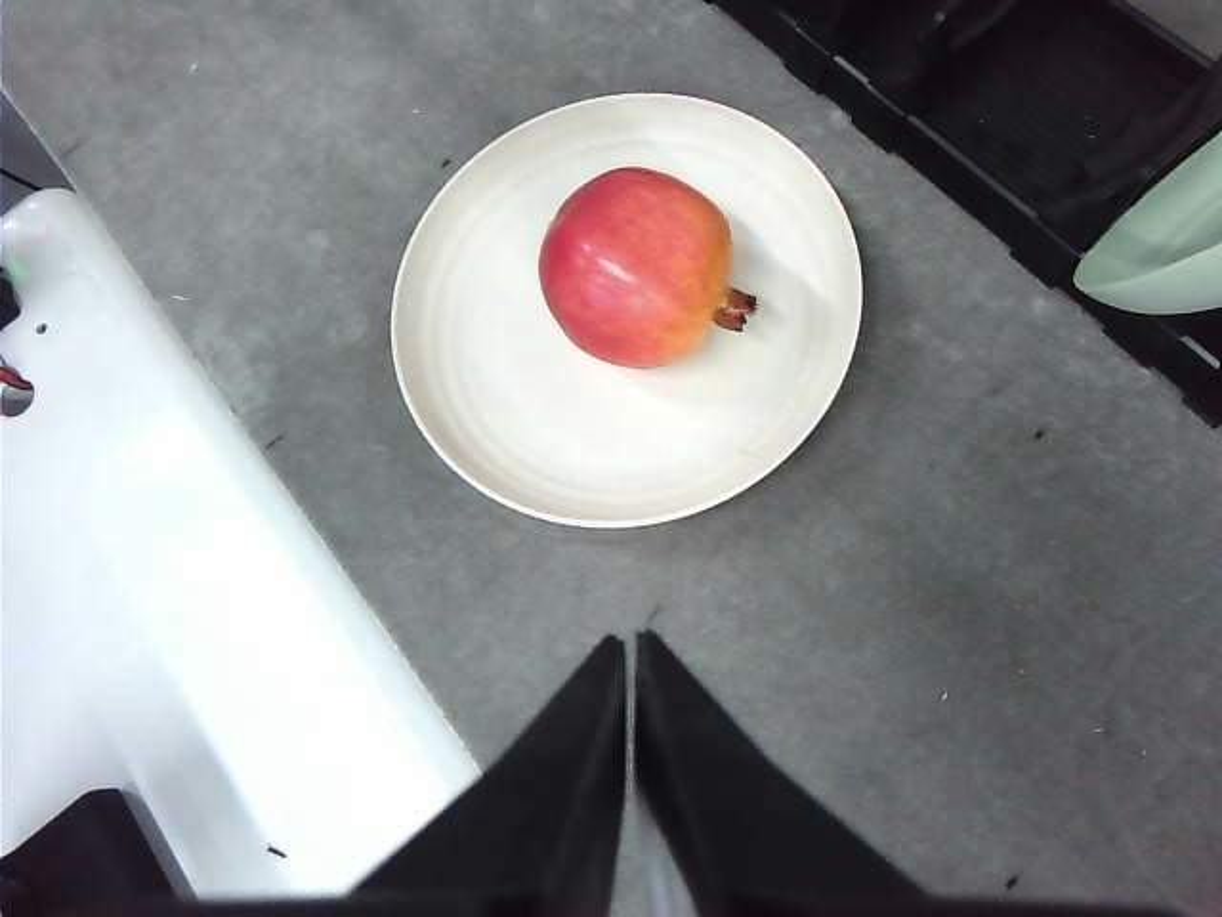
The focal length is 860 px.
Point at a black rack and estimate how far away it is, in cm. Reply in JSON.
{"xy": [993, 134], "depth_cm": 38.6}
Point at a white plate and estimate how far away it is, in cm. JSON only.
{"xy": [556, 430], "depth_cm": 37.6}
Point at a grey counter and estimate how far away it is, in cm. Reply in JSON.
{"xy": [955, 633], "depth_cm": 33.3}
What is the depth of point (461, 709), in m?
0.349
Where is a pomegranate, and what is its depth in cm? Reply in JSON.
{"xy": [640, 264], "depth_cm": 31.2}
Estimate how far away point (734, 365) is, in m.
0.374
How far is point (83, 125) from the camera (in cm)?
47.1
